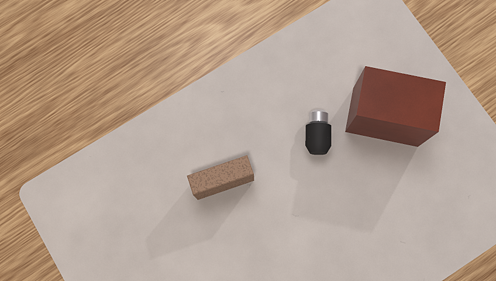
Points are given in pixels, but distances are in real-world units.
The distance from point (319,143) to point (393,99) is 7 centimetres.
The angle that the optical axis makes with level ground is 78 deg.
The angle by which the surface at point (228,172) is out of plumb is 90 deg.
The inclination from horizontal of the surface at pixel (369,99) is 0 deg.
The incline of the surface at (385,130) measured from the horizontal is 90 deg.
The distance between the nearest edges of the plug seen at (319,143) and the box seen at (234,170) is 5 centimetres.
